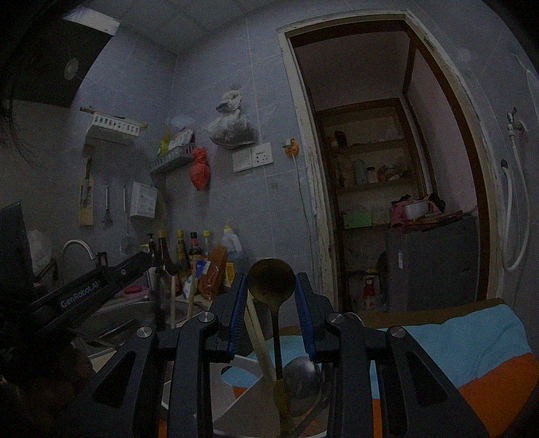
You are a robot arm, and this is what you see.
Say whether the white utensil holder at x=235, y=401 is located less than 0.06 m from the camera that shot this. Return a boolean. False
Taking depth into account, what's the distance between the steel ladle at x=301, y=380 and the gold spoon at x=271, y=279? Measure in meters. 0.072
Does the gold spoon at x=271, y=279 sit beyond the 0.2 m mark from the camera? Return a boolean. False
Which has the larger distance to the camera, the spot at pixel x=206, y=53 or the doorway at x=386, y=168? doorway at x=386, y=168
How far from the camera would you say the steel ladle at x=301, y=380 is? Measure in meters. 0.104
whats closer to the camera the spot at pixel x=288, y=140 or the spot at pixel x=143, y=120 spot at pixel x=288, y=140
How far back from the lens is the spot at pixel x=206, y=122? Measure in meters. 0.883
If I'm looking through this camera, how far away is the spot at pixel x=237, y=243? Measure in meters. 0.732
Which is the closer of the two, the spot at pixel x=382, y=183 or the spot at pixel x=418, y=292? spot at pixel x=418, y=292
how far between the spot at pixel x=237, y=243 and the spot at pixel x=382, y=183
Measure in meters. 1.572
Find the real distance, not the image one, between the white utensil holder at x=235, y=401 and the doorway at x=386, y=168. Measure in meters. 2.085
